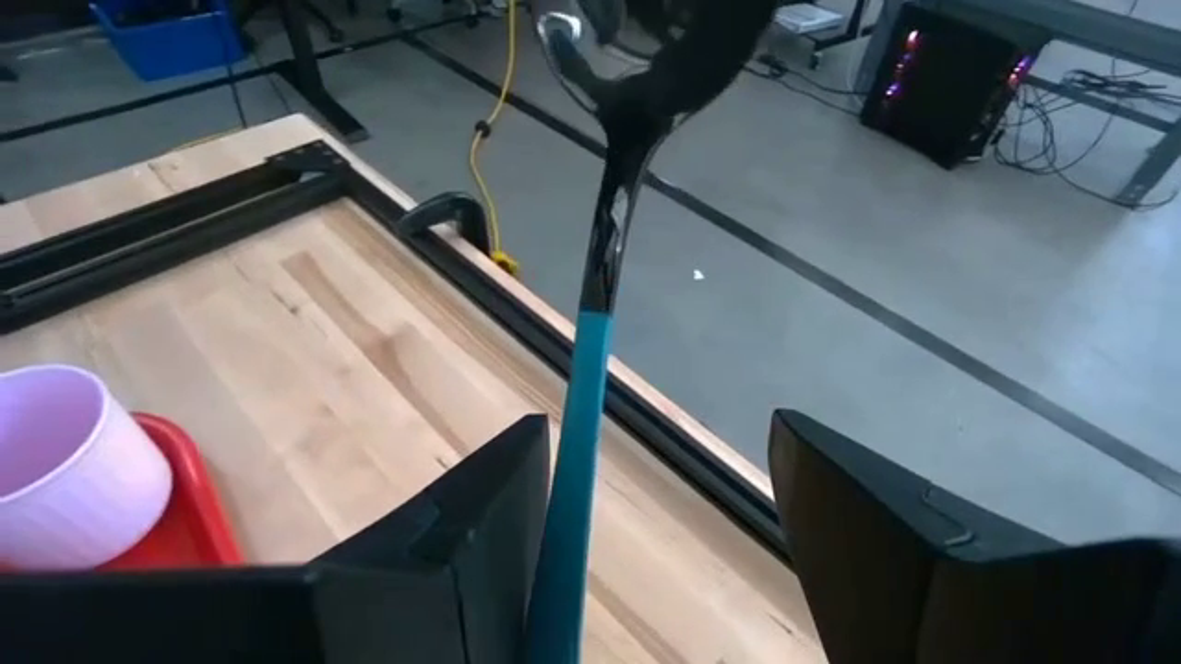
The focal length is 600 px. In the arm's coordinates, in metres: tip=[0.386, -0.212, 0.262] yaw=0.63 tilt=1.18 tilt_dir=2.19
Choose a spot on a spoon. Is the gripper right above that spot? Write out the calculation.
Spoon: pixel (589, 369)
Going straight down, the gripper lands: below the picture
Gap right in the picture ≈ -0.013 m
Gap up in the picture ≈ 0.004 m
Picture right, in the arm's axes = (cos(yaw), sin(yaw)) = (cos(0.63), sin(0.63)) = (0.808, 0.589)
Picture up, in the arm's axes = (-sin(yaw), cos(yaw)) = (-0.589, 0.808)
Move = gap right × picture right + gap up × picture up = -0.013 × (0.808, 0.589) + 0.004 × (-0.589, 0.808) = (-0.013, -0.004) m
New position = tip + move = (0.386, -0.212) + (-0.013, -0.004) = (0.373, -0.216) m
Distance to move = √((-0.013)² + (-0.004)²) = 0.014 m
Lined up (within 0.02 m)? 0.014 < 0.02, so yes
